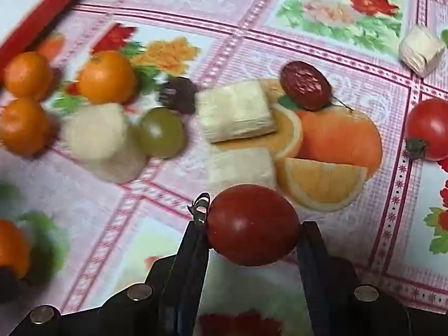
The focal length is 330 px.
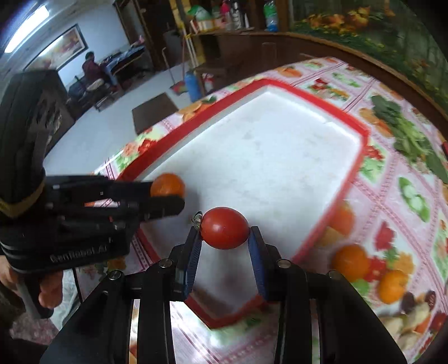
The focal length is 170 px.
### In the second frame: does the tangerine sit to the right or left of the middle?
right

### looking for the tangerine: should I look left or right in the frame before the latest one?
left

